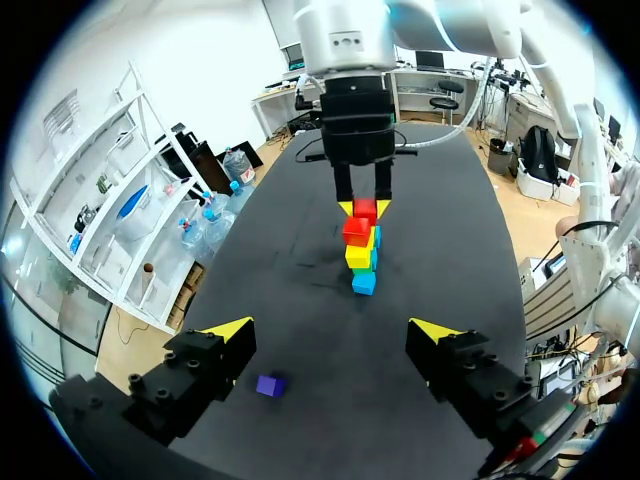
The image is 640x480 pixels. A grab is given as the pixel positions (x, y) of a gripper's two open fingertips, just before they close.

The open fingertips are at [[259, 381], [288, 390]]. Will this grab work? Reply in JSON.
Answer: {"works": true}

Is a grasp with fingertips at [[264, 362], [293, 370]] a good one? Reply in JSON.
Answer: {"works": false, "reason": "misses"}

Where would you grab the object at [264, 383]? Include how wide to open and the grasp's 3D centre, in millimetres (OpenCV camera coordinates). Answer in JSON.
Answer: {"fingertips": [[271, 400], [278, 371]], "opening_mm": 53, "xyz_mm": [-86, 224, 270]}

